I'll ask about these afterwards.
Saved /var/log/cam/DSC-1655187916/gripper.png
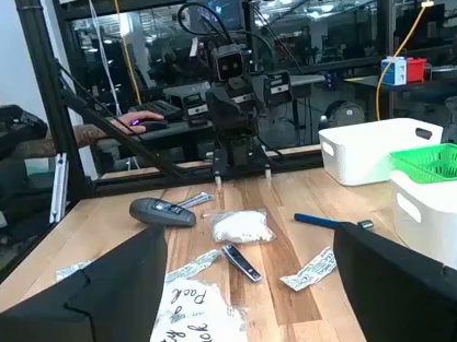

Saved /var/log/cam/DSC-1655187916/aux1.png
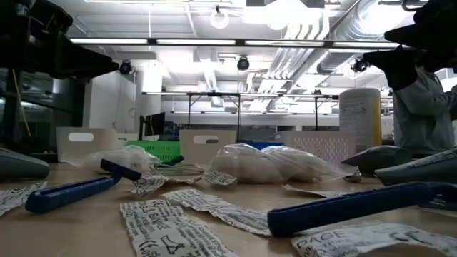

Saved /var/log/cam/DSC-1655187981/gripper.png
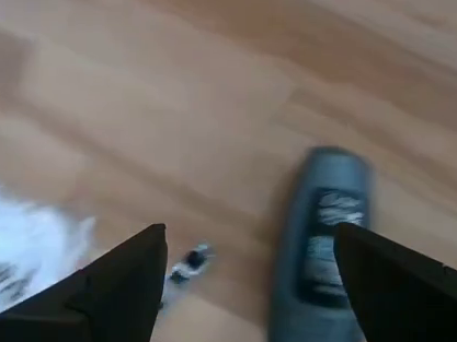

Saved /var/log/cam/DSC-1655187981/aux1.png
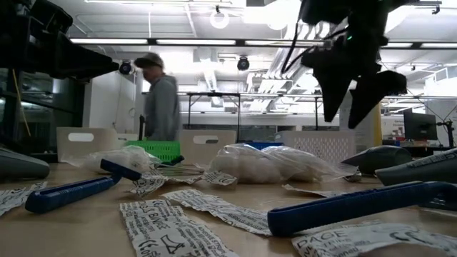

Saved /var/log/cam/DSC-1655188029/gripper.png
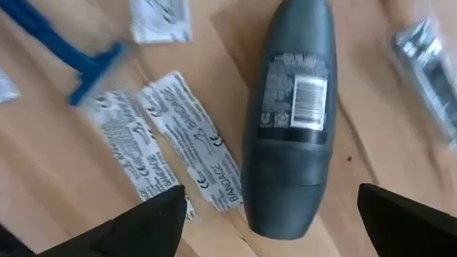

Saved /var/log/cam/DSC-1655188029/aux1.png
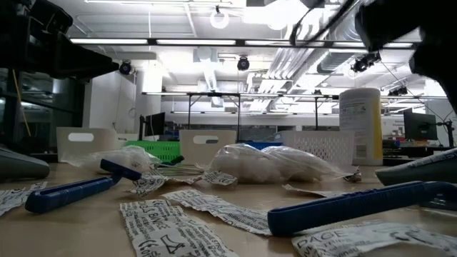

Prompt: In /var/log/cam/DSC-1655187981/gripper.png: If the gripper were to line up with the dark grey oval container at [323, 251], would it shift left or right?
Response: Right.

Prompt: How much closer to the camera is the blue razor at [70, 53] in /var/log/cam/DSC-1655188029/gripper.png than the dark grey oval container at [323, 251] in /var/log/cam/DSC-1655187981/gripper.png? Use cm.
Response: 5.1 centimetres.

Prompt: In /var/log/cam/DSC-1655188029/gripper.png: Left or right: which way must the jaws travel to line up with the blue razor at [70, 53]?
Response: Left.

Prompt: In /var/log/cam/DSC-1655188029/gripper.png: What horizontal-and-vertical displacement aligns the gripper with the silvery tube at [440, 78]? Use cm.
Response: 9.1 centimetres right, 4.1 centimetres up.

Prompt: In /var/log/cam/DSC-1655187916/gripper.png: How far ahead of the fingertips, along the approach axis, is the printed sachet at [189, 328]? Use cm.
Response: 13.8 centimetres.

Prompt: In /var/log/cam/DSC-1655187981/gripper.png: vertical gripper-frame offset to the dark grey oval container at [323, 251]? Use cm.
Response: 4.0 centimetres down.

